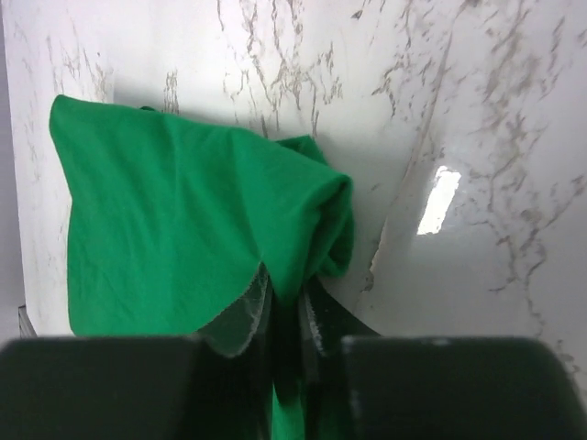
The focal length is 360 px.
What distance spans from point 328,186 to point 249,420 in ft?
0.244

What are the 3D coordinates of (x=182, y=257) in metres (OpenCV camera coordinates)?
(-0.058, 0.019, 0.189)

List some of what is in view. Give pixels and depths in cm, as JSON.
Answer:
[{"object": "green t-shirt", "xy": [184, 238], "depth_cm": 18.5}]

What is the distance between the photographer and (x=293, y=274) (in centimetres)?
11.6

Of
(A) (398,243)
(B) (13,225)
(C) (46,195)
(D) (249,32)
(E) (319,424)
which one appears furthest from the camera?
(B) (13,225)

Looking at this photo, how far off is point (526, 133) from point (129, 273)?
224mm

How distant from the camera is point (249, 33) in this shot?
157 millimetres

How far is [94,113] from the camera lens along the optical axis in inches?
8.74

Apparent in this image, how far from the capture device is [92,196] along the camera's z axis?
243 millimetres

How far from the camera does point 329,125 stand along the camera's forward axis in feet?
0.440

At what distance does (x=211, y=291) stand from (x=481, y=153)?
0.135 meters

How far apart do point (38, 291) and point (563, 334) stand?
647 mm

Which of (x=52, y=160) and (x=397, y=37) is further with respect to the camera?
(x=52, y=160)

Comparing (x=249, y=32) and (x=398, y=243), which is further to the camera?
(x=249, y=32)

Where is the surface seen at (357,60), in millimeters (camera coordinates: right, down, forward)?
(22, -55, 123)

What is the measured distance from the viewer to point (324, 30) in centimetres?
13.0

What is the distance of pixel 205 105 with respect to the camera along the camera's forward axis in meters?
0.185

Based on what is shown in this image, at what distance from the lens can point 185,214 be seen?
180 mm
